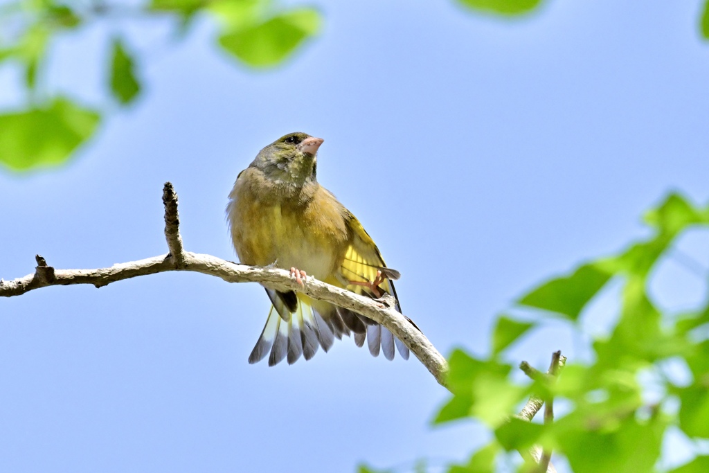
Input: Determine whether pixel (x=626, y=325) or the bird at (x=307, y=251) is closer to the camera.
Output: pixel (x=626, y=325)
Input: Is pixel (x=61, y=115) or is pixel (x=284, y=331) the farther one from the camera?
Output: pixel (x=284, y=331)
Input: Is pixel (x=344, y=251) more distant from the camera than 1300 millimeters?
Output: nope
